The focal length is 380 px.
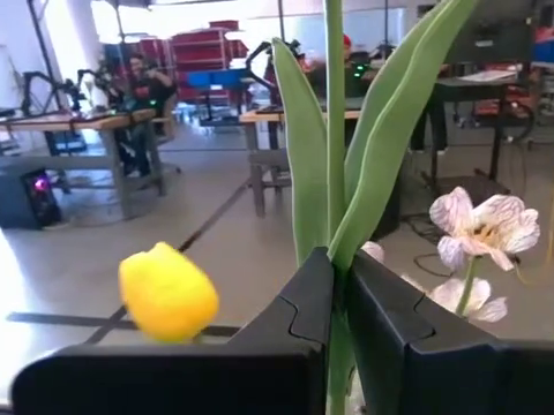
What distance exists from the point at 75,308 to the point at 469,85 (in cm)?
287.8

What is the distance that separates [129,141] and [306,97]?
11.826 feet

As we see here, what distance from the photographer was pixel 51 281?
96.58 inches

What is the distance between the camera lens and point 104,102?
335.4 cm

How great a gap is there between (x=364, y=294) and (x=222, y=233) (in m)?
2.823

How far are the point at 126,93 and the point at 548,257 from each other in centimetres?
350.9

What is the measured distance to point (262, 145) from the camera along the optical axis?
9.905 feet

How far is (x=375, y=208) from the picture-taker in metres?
0.092

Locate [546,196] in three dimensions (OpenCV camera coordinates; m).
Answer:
(2.176, -0.088, 2.821)

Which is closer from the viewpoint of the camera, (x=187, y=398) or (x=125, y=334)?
(x=187, y=398)

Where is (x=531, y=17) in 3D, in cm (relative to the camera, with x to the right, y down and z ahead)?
(179.4, -134.0, 245.1)

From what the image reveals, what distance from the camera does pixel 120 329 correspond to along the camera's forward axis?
1942 mm

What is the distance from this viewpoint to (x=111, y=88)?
3.397 m

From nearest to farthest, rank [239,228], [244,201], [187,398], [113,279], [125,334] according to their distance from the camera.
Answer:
[187,398] < [125,334] < [113,279] < [239,228] < [244,201]

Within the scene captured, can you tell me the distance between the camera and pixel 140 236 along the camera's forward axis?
2931 mm

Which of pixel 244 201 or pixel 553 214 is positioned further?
pixel 244 201

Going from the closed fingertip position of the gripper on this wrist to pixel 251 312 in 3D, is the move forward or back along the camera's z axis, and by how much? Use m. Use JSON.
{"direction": "forward", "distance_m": 1.839}

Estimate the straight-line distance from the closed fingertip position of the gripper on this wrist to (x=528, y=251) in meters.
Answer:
2.585

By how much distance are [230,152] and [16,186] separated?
2.457 metres

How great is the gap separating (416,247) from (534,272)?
27.08 inches

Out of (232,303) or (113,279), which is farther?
(113,279)

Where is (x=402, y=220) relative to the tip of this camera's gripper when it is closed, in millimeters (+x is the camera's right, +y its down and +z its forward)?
(918, 82, 2623)

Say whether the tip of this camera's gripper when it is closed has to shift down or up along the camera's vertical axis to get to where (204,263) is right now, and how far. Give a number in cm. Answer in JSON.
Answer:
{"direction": "down", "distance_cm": 34.5}

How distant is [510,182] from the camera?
3.101 metres

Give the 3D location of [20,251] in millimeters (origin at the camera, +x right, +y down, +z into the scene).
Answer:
(-1878, 327, 2913)

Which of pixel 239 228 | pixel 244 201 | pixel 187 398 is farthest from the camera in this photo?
pixel 244 201

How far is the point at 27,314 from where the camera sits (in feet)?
7.068
